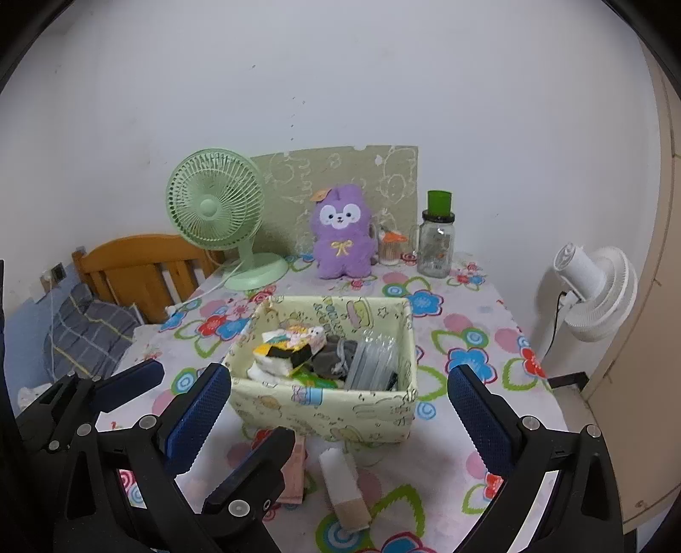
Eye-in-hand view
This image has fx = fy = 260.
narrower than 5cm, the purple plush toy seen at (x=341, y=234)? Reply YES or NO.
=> NO
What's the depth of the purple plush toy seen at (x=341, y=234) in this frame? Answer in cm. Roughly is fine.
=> around 56cm
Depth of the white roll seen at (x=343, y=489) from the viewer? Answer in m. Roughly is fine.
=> around 0.20m
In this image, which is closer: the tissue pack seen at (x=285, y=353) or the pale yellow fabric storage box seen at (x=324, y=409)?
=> the pale yellow fabric storage box
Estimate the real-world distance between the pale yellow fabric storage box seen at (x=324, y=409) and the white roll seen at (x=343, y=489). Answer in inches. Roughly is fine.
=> around 4in
